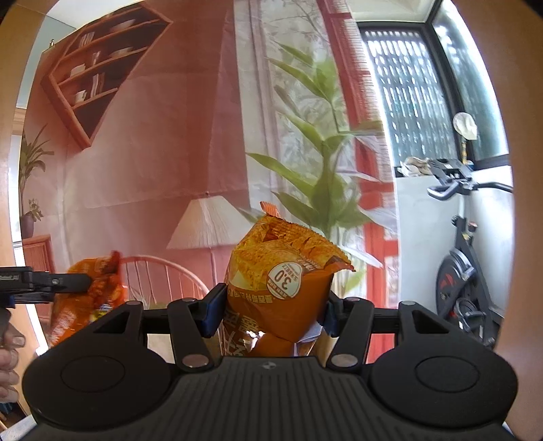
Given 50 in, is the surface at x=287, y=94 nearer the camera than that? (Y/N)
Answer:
Y
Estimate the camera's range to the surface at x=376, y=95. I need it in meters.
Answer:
approx. 0.601 m
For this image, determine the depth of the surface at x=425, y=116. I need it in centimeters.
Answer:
approx. 150.9 cm
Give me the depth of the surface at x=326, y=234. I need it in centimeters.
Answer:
approx. 61.1 cm
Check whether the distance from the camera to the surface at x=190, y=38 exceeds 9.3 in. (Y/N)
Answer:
Y
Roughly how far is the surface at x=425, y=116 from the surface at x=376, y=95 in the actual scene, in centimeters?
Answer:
approx. 133.4 cm
